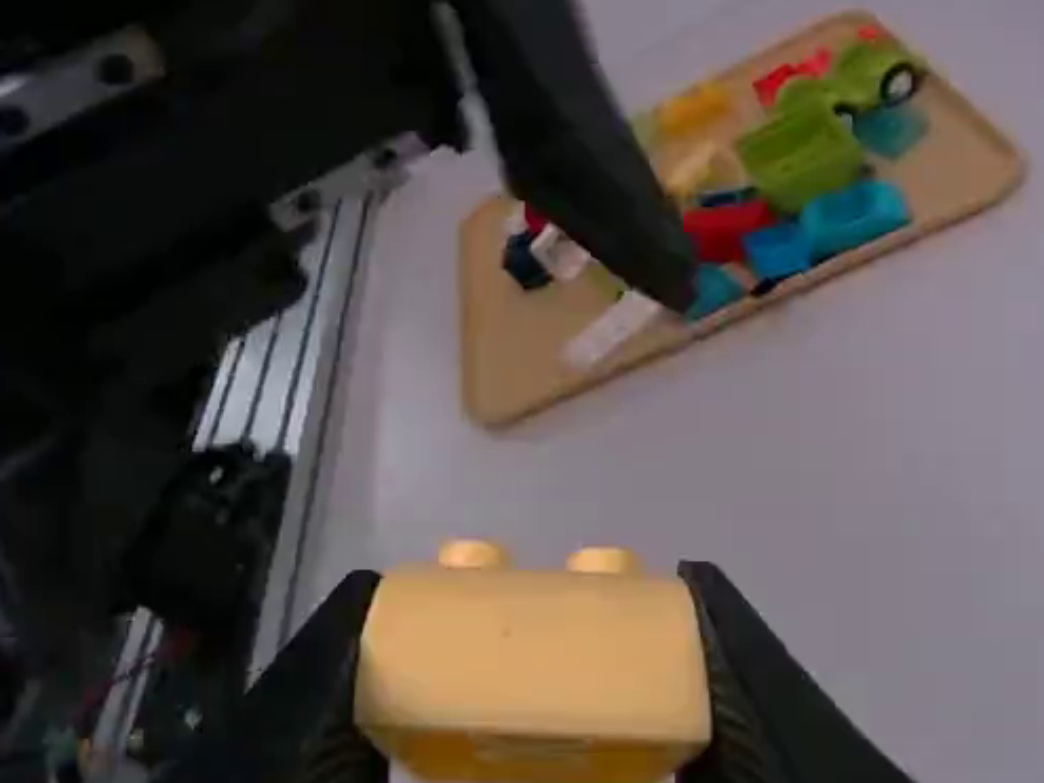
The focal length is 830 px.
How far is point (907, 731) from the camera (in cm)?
32.0
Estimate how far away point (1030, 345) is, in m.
0.402
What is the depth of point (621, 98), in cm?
77.3
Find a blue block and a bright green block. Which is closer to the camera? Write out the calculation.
Blue block: at (861, 214), depth: about 48.8 cm
Bright green block: at (800, 157), depth: about 53.7 cm
Compare the depths: 48.8 < 53.7
Answer: blue block
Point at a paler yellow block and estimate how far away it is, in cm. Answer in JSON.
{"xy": [557, 680], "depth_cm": 7.2}
